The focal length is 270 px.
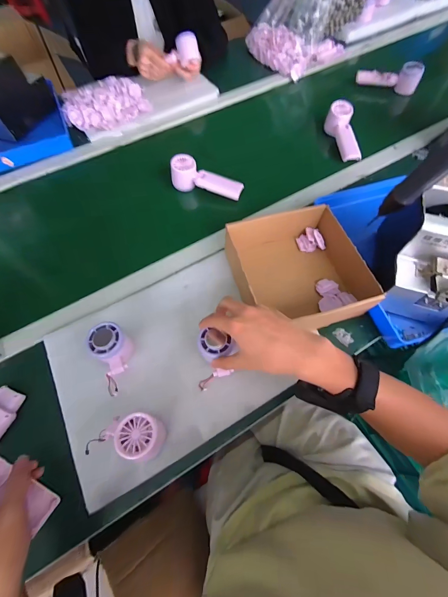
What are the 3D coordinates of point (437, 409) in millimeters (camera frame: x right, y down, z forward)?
(235, 123, 293)

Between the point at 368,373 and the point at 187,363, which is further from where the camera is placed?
the point at 187,363

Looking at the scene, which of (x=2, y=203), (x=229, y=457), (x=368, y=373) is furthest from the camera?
(x=2, y=203)

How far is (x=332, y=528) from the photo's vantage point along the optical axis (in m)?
0.32

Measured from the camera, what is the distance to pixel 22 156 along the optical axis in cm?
68.0

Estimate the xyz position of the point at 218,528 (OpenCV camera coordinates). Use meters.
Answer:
(-0.009, 0.380, 0.438)

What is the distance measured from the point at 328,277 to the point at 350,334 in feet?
0.37

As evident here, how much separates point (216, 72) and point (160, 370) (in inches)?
44.34

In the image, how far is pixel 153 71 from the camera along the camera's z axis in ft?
2.44

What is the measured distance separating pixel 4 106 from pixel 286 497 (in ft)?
3.43

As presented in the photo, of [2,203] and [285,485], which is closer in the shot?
[285,485]

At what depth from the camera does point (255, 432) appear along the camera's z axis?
0.52 metres

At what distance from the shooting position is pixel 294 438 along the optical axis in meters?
0.47

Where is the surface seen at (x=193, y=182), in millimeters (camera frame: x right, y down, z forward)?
(-69, -260, 594)

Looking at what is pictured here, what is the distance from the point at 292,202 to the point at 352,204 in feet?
0.44

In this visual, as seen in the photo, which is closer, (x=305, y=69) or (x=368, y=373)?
(x=368, y=373)

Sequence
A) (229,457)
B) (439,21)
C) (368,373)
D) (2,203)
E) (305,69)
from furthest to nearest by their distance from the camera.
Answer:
(439,21)
(305,69)
(2,203)
(229,457)
(368,373)

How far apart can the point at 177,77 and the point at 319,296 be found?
0.77m

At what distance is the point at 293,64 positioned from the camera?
0.81m

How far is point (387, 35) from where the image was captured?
3.170 ft

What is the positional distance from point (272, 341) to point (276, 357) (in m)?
0.02

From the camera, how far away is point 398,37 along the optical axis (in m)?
0.98

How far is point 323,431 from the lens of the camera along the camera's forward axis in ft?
1.52
